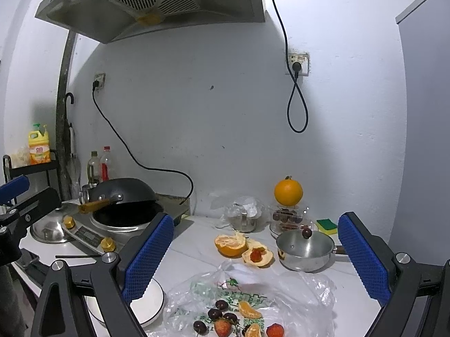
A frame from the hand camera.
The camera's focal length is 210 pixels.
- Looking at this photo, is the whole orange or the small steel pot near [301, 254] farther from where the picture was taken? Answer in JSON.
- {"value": "whole orange"}
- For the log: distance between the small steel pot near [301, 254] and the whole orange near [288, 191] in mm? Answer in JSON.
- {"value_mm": 209}
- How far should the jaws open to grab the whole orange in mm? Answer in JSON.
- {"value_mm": 92}
